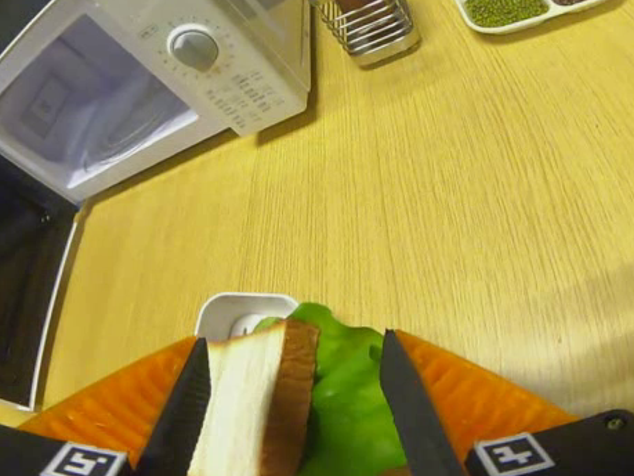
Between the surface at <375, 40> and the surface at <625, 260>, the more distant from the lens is the surface at <375, 40>.
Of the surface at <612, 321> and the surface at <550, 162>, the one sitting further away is the surface at <550, 162>.
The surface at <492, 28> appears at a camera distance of 30 centimeters.
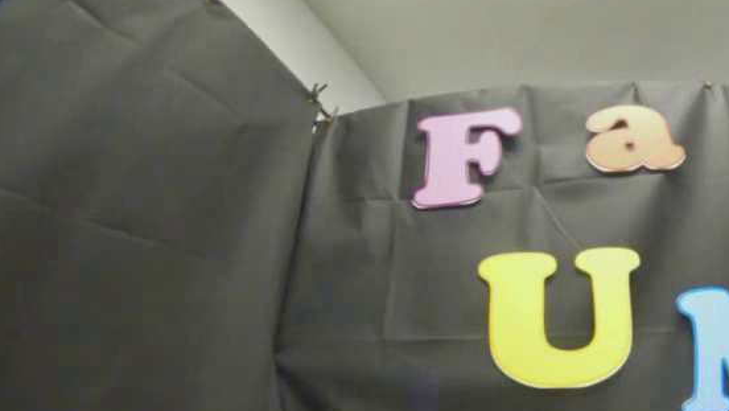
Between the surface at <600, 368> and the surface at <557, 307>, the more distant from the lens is the surface at <557, 307>.
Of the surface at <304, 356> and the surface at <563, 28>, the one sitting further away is the surface at <563, 28>.
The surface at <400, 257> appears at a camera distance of 102 centimeters.
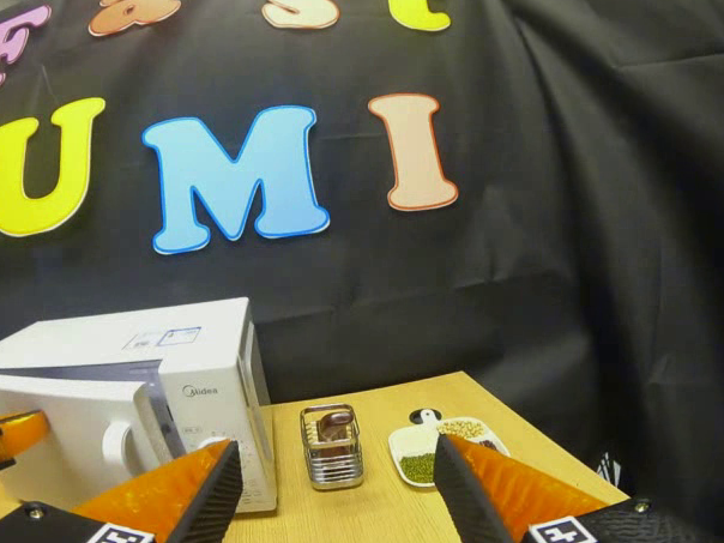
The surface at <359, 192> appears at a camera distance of 75 centimeters.
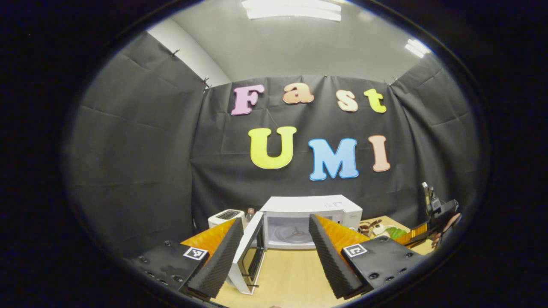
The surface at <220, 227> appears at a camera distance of 11 centimeters.
